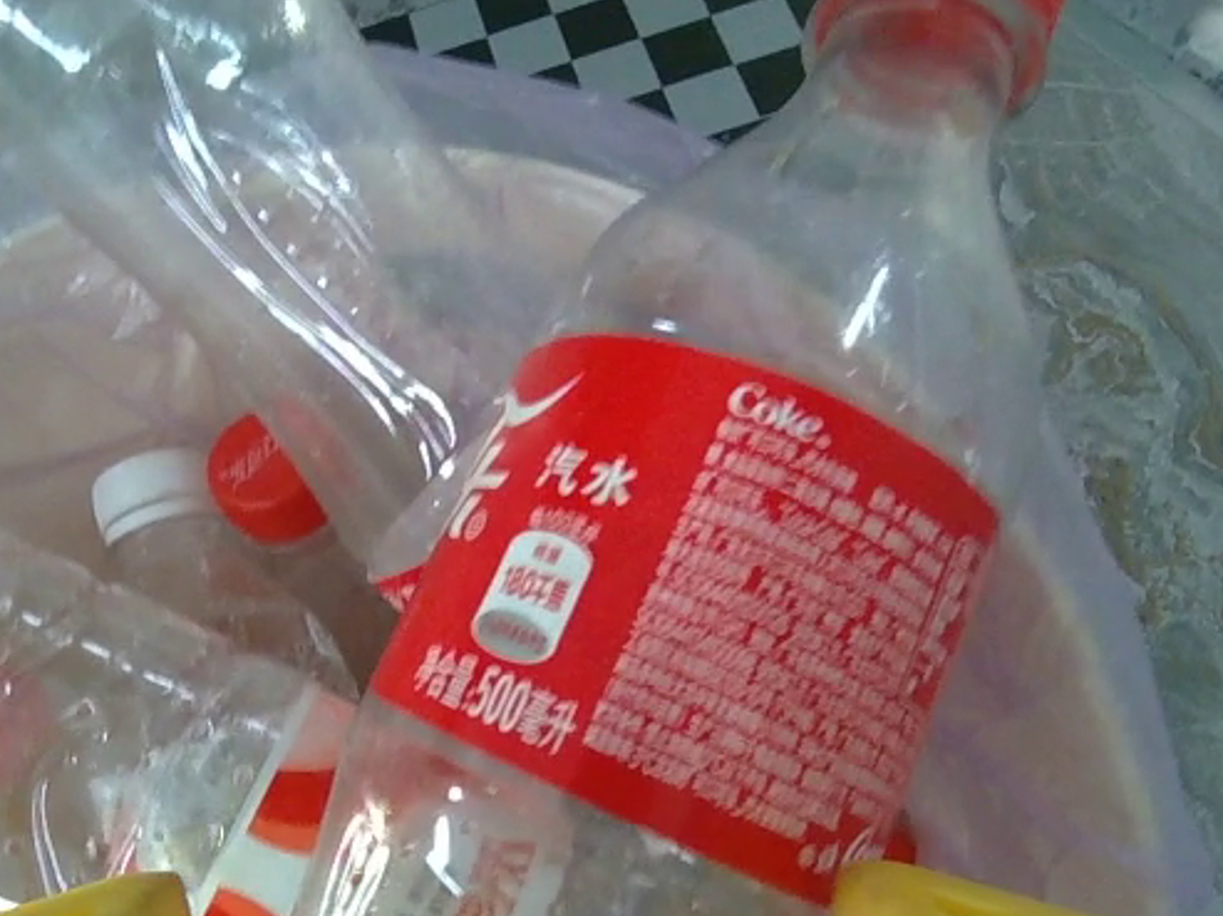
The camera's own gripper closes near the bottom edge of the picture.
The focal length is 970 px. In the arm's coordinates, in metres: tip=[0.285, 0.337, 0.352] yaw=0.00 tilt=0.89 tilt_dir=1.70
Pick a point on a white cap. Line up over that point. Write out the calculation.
White cap: at (160, 485)
Where the gripper would land: (512, 914)
Offset right in the picture: about -0.098 m
Offset up in the picture: about 0.107 m
Picture right, in the arm's axes = (cos(yaw), sin(yaw)) = (cos(0.00), sin(0.00)) = (1.000, 0.000)
Picture up, in the arm's axes = (-sin(yaw), cos(yaw)) = (0.000, 1.000)
Move = offset right * picture right + offset up * picture up = -0.098 * (1.000, 0.000) + 0.107 * (0.000, 1.000) = (-0.098, 0.107) m
Target = tip + move = (0.285, 0.337) + (-0.098, 0.107) = (0.187, 0.444) m
Length of the move = sqrt((-0.098)^2 + 0.107^2) = 0.145 m
Lined up before the move (within 0.02 m)? 0.145 >= 0.02, so no
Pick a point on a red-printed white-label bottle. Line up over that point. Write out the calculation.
Red-printed white-label bottle: at (643, 718)
Where the gripper would land: (512, 914)
Offset right in the picture: about 0.014 m
Offset up in the picture: about 0.016 m
Picture right, in the arm's axes = (cos(yaw), sin(yaw)) = (cos(0.00), sin(0.00)) = (1.000, 0.000)
Picture up, in the arm's axes = (-sin(yaw), cos(yaw)) = (0.000, 1.000)
Move = offset right * picture right + offset up * picture up = 0.014 * (1.000, 0.000) + 0.016 * (0.000, 1.000) = (0.014, 0.016) m
Target = tip + move = (0.285, 0.337) + (0.014, 0.016) = (0.299, 0.353) m
Length of the move = sqrt(0.014^2 + 0.016^2) = 0.021 m
Lined up before the move (within 0.02 m)? 0.021 >= 0.02, so no
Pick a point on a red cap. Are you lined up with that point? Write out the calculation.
Red cap: at (259, 490)
Where the gripper would land: (512, 914)
Offset right in the picture: about -0.071 m
Offset up in the picture: about 0.101 m
Picture right, in the arm's axes = (cos(yaw), sin(yaw)) = (cos(0.00), sin(0.00)) = (1.000, 0.000)
Picture up, in the arm's axes = (-sin(yaw), cos(yaw)) = (0.000, 1.000)
Move = offset right * picture right + offset up * picture up = -0.071 * (1.000, 0.000) + 0.101 * (0.000, 1.000) = (-0.071, 0.101) m
Target = tip + move = (0.285, 0.337) + (-0.071, 0.101) = (0.214, 0.438) m
Length of the move = sqrt((-0.071)^2 + 0.101^2) = 0.123 m
Lined up (within 0.02 m)? 0.123 >= 0.02, so no
